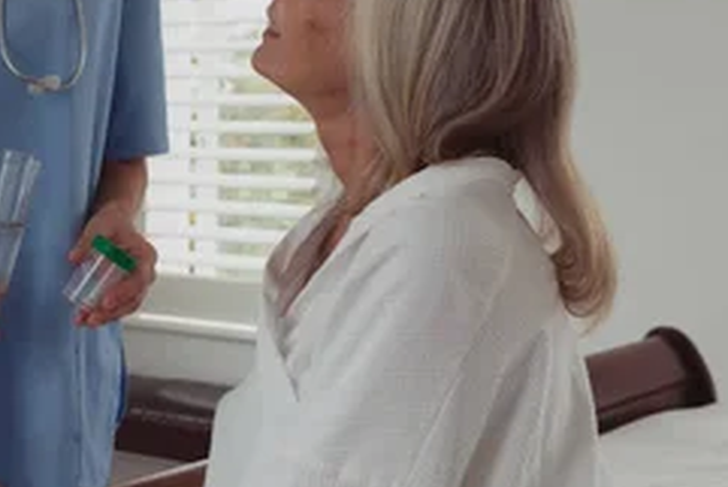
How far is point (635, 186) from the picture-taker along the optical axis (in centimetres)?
363

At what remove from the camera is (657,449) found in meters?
2.42

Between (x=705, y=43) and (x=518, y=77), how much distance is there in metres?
2.47

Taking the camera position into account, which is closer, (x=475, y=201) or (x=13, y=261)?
(x=475, y=201)

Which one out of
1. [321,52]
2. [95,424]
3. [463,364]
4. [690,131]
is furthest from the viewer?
[690,131]

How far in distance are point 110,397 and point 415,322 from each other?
58 cm

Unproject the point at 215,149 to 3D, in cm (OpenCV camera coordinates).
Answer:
(-38, -24, 415)

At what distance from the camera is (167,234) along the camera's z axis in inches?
169

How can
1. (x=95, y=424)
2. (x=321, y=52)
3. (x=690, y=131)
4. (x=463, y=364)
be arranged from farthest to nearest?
(x=690, y=131)
(x=95, y=424)
(x=321, y=52)
(x=463, y=364)

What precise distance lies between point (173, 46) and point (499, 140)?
10.3 ft

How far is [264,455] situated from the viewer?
42.5 inches

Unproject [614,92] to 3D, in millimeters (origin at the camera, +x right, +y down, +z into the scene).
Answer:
(552, -337, 3629)

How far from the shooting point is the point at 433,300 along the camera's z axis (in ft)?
3.37

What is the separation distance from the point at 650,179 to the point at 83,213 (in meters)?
2.33

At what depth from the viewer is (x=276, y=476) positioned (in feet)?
3.42

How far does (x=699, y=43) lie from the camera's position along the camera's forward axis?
3.52m

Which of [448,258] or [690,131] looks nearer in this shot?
[448,258]

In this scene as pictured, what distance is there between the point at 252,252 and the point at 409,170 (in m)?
3.00

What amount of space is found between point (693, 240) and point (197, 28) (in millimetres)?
1415

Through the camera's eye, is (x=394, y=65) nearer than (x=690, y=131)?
Yes

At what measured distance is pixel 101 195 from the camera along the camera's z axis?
1539 mm

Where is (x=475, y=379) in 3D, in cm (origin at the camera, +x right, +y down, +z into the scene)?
(7, 8, 103)

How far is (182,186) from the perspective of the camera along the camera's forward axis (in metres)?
4.30
